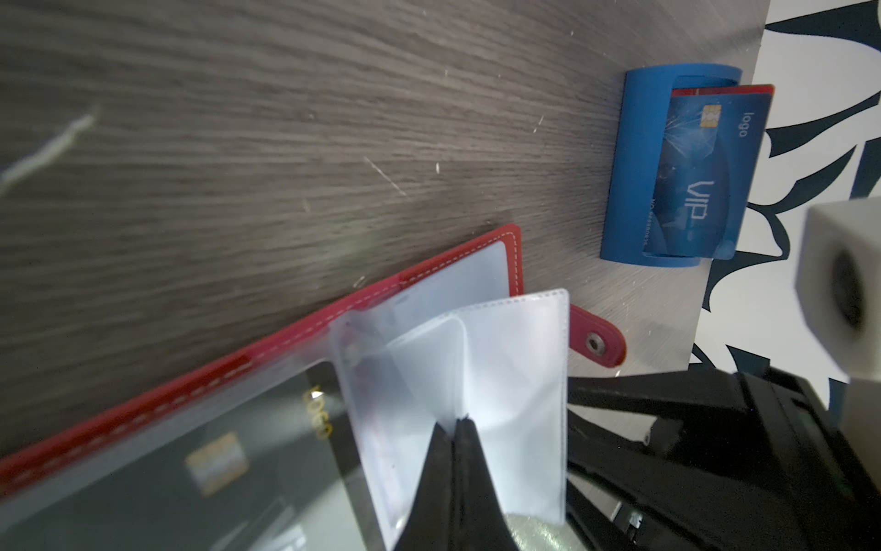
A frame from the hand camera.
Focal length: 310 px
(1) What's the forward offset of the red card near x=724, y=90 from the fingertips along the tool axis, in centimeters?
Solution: 12.2
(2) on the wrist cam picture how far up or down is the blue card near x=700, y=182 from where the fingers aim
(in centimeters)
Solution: 5.0 up
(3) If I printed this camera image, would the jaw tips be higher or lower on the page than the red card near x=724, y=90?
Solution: lower
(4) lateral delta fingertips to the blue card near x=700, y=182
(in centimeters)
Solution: 14.4 to the right
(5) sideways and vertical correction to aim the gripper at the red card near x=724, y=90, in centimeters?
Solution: 14.8 to the right, 9.3 up
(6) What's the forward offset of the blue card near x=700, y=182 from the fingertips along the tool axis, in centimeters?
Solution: 11.2
